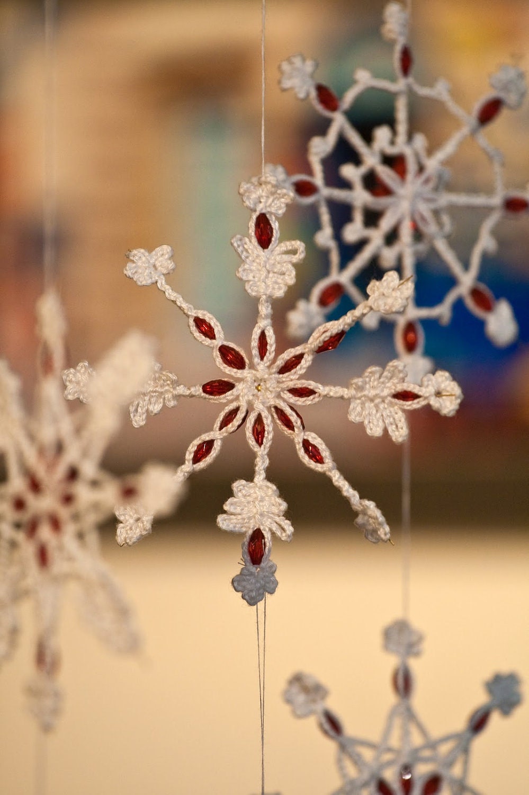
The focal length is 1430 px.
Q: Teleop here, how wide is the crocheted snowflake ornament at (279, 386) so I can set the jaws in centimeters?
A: I'd estimate 10.5 centimetres.
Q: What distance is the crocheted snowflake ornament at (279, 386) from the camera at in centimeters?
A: That's 36.9 centimetres.
